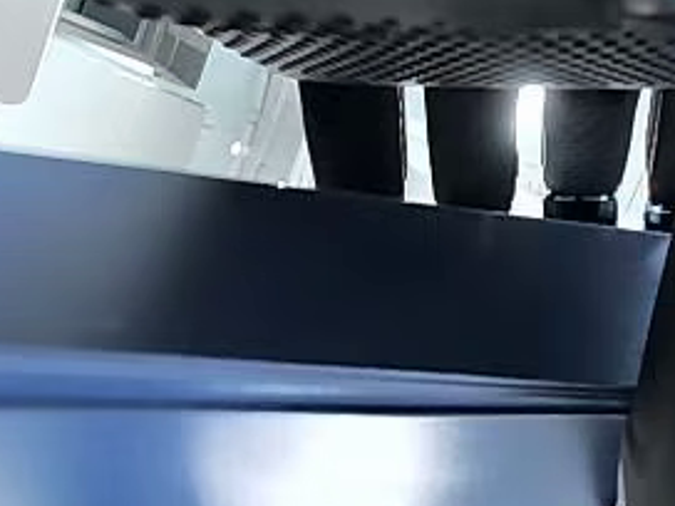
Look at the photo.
What's the depth to the spot at pixel (199, 311)? 97 mm
What's the depth to the spot at pixel (147, 460)? 108 mm
What's the depth to the spot at pixel (68, 187)? 112 mm
What's the depth to the spot at pixel (527, 246)? 94 mm
What's the depth to the spot at pixel (390, 254)? 101 mm
What's the depth to the spot at pixel (567, 338)? 85 mm
